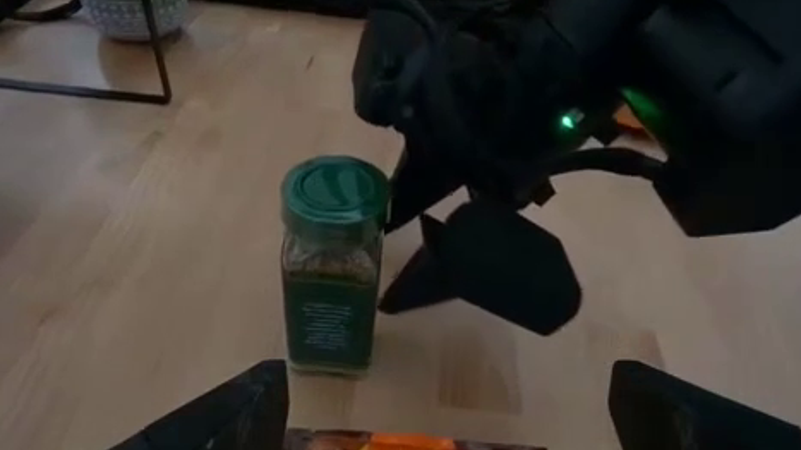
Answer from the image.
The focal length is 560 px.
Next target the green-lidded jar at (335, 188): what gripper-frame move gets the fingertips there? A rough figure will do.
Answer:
Left 1 in / up 1 in / forward 5 in.
